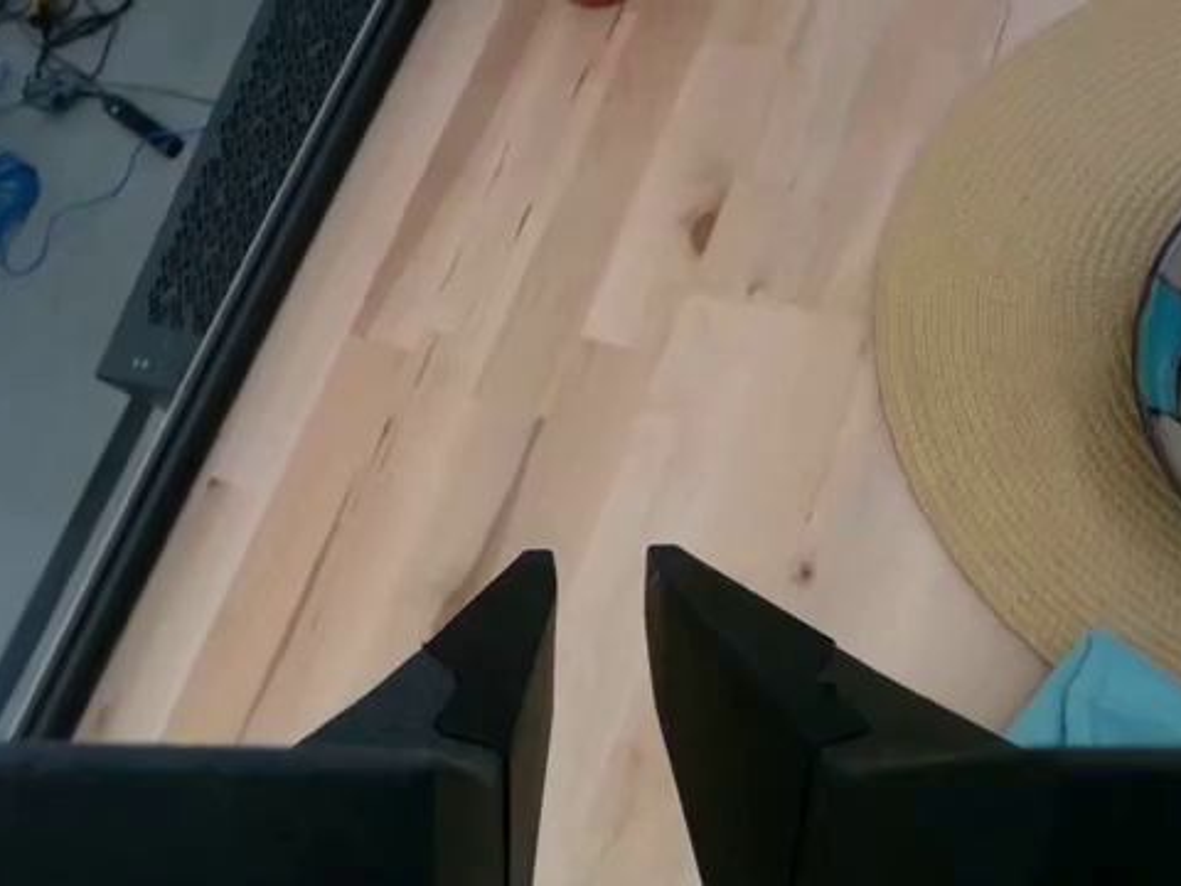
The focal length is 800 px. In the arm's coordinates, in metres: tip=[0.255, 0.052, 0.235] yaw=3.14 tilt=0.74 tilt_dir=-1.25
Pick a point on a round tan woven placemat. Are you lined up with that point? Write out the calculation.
Round tan woven placemat: pixel (1152, 89)
Going straight down, the gripper lands at: (721, 687)
Offset right in the image: about 0.210 m
Offset up in the image: about 0.246 m
Image right, in the arm's axes = (cos(yaw), sin(yaw)) = (cos(3.14), sin(3.14)) = (-1.000, 0.002)
Image up, in the arm's axes = (-sin(yaw), cos(yaw)) = (-0.002, -1.000)
Move = offset right * image right + offset up * image up = 0.210 * (-1.000, 0.002) + 0.246 * (-0.002, -1.000) = (-0.210, -0.246) m
Target = tip + move = (0.255, 0.052) + (-0.210, -0.246) = (0.045, -0.194) m
Distance to move = sqrt((-0.210)^2 + (-0.246)^2) = 0.323 m
Lined up (within 0.02 m)? 0.323 >= 0.02, so no
